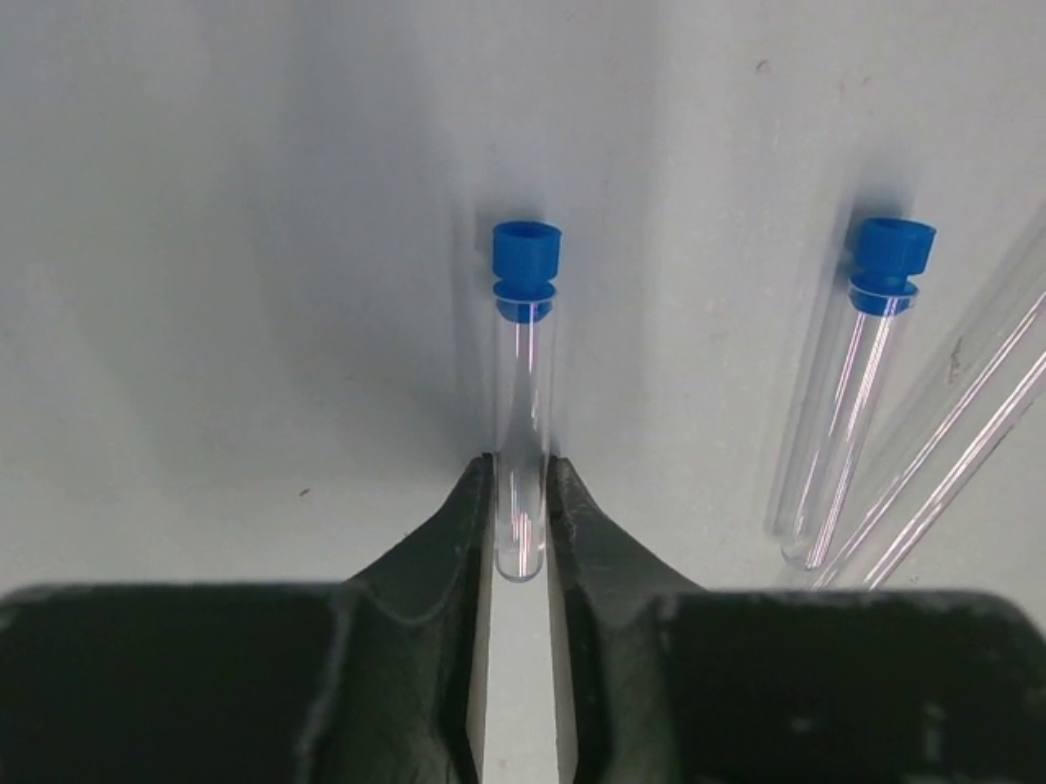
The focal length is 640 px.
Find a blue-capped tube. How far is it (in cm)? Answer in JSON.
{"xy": [525, 253], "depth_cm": 11.5}
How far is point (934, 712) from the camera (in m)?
0.030
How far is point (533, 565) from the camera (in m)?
0.163
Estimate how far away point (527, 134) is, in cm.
11.3
